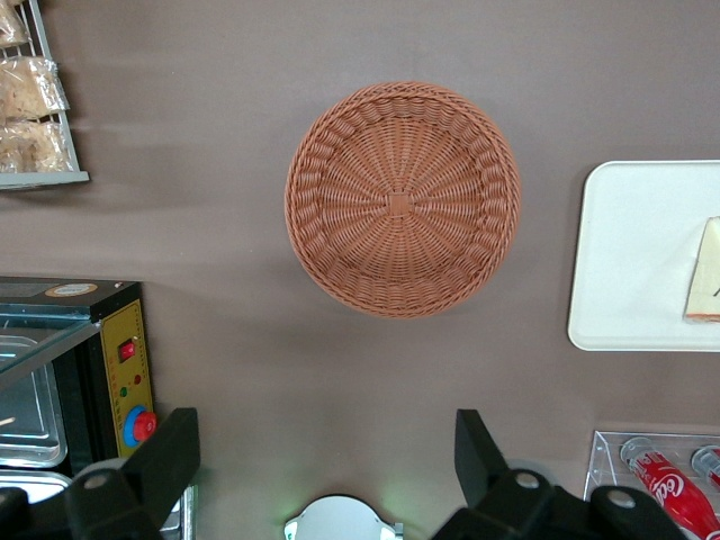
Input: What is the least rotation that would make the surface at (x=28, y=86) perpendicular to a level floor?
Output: 86°
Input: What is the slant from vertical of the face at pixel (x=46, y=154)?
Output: 80°
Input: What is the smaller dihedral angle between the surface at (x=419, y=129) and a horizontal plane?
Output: 2°
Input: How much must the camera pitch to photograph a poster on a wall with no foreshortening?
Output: 75°
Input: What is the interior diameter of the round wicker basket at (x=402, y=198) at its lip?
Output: 27.4 centimetres
